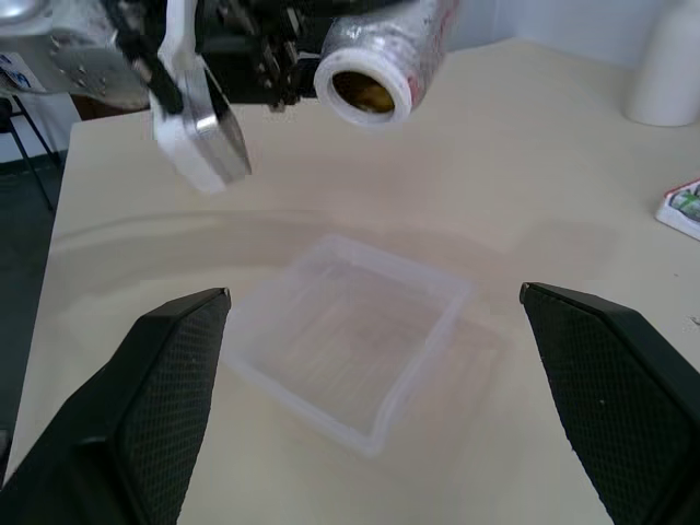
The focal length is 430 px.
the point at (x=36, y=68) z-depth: 212 mm
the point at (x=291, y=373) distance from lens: 254 mm
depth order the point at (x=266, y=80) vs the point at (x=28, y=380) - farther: The point at (x=28, y=380)
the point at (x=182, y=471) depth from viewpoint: 72 mm
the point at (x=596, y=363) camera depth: 74 mm
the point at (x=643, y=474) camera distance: 63 mm
